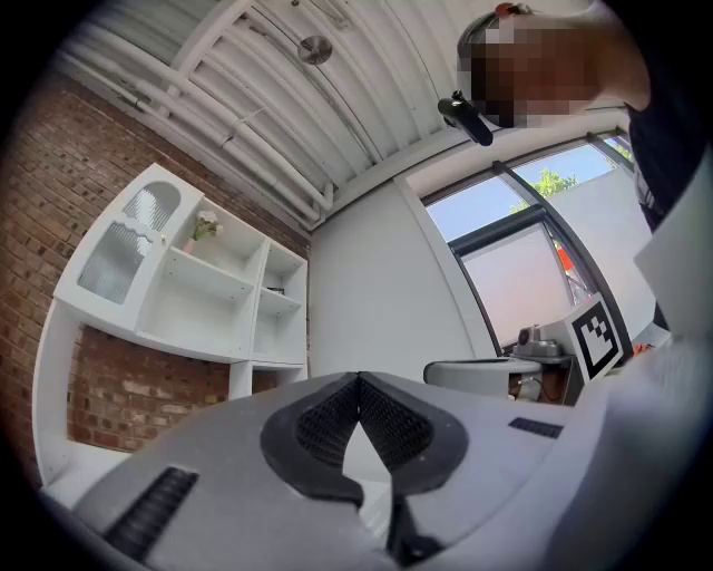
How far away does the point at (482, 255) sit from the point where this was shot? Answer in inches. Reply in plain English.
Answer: The z-distance from the camera to the point at (482, 255) is 45.9 inches.
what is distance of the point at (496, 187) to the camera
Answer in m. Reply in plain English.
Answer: The depth of the point at (496, 187) is 1.264 meters.
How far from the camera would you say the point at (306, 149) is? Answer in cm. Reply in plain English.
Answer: The distance from the camera to the point at (306, 149) is 137.4 centimeters.
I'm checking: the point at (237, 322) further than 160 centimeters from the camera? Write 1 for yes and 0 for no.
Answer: 0
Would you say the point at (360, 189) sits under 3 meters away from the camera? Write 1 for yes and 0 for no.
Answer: 1
